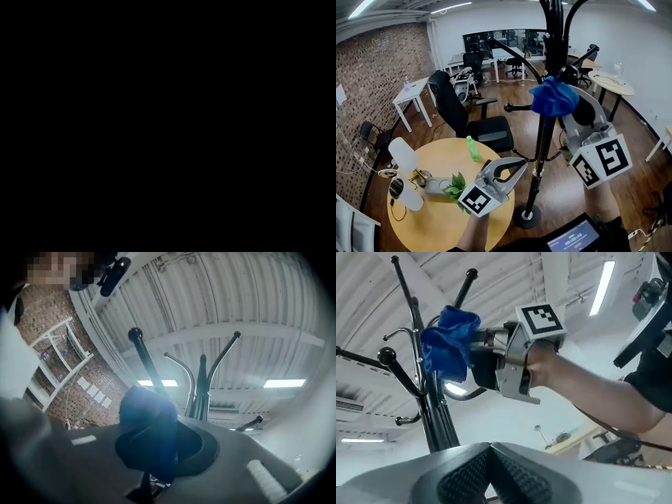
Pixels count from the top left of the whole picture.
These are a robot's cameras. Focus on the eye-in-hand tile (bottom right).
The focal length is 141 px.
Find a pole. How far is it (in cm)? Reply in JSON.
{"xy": [439, 418], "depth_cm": 21.0}
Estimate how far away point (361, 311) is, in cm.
126.7
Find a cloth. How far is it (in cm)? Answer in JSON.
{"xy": [448, 342], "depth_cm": 20.3}
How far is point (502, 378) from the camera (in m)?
0.208
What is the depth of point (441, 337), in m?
0.203
